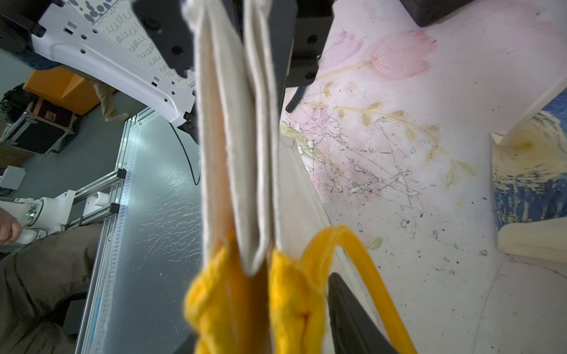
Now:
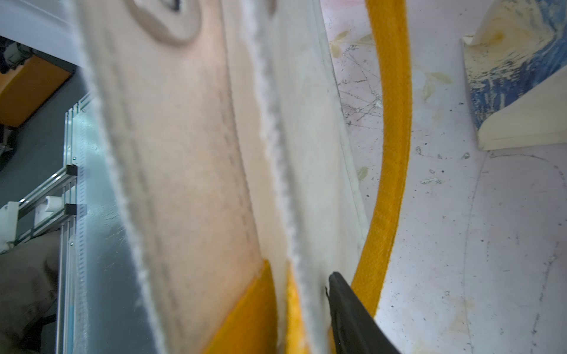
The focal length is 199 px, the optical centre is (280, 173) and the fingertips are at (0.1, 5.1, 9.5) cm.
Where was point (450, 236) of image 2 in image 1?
[458, 332]
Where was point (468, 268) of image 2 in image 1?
out of view
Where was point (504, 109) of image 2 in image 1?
[530, 222]
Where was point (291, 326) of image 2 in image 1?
out of view
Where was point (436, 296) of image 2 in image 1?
out of view
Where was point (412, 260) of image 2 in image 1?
[415, 346]
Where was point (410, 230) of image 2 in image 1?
[417, 313]
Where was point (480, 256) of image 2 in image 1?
out of view
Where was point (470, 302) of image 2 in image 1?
out of view
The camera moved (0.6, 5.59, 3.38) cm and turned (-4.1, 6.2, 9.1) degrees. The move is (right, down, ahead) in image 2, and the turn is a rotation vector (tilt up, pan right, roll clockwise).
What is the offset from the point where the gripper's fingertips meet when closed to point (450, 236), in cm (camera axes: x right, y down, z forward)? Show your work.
Match in image 1: (458, 332)
Lens distortion: small, but non-square pixels can throw off triangulation
Estimated depth ≈ 23.9 cm
Right of the camera ≈ 20.5 cm
Down from the camera ≈ 7.1 cm
Offset = (right, down, depth) - fingertips = (20.5, 7.1, 23.9) - (0.1, 5.1, 9.5) = (20.4, 2.0, 14.4) cm
Between the fingers? no
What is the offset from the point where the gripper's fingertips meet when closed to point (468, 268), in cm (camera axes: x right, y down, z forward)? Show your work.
Match in image 1: out of view, so can't triangulate
Estimated depth ≈ 22.8 cm
Right of the camera ≈ 21.6 cm
Down from the camera ≈ 10.3 cm
Offset = (right, down, depth) - fingertips = (21.6, 10.3, 22.8) - (0.1, 5.1, 9.5) = (21.5, 5.2, 13.3) cm
Between the fingers? no
